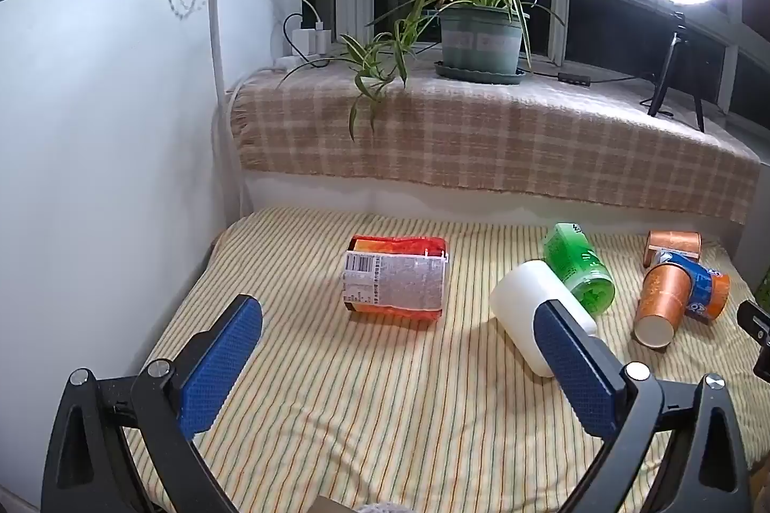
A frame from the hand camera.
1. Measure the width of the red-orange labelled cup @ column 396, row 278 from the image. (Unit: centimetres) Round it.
approx. 10 cm
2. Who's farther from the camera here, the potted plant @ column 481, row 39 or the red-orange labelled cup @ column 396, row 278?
the potted plant
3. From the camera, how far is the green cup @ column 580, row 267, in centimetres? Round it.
approx. 30 cm
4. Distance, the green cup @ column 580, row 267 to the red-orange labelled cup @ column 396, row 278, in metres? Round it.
approx. 0.19 m
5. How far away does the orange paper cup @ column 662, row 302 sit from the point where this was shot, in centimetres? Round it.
approx. 25 cm
